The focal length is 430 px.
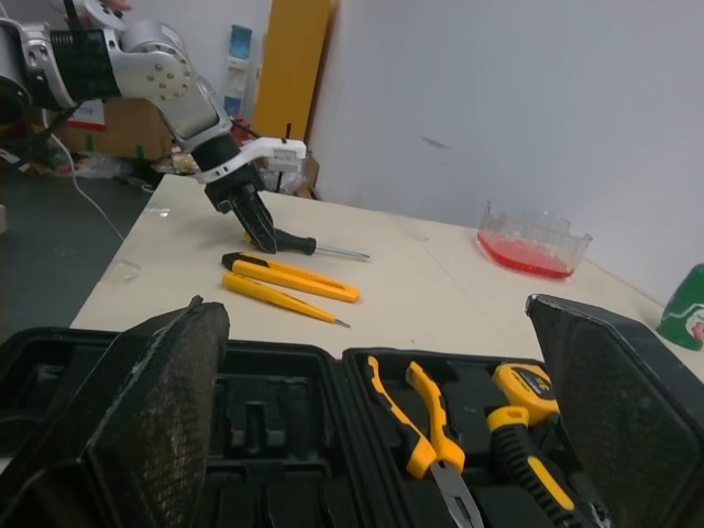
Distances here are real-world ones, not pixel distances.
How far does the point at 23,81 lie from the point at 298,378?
31.5 centimetres

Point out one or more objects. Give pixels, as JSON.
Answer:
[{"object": "cardboard box", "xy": [127, 141]}, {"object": "tall yellow panel", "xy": [292, 66]}]

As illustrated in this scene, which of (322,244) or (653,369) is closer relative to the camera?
(653,369)

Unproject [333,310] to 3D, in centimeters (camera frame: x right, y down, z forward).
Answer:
(-1.8, 4.5, 41.9)

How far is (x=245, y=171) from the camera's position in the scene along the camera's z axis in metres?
0.459

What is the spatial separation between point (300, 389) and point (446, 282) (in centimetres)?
33.0

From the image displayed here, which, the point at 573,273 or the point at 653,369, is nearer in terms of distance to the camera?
the point at 653,369

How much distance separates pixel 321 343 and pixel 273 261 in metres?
0.131

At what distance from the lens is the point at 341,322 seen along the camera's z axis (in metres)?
0.401

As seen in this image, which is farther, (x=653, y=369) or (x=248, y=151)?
(x=248, y=151)

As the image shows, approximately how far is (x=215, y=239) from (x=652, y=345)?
0.477m

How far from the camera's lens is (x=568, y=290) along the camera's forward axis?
2.122 ft

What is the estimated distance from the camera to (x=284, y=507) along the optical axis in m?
0.196

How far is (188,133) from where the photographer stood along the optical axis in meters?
0.428

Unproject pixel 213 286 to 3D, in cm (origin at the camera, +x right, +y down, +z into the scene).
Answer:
(-12.9, 2.1, 40.4)

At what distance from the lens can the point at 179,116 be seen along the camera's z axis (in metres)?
0.411

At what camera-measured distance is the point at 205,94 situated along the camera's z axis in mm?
410

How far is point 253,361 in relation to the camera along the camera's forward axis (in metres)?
0.286
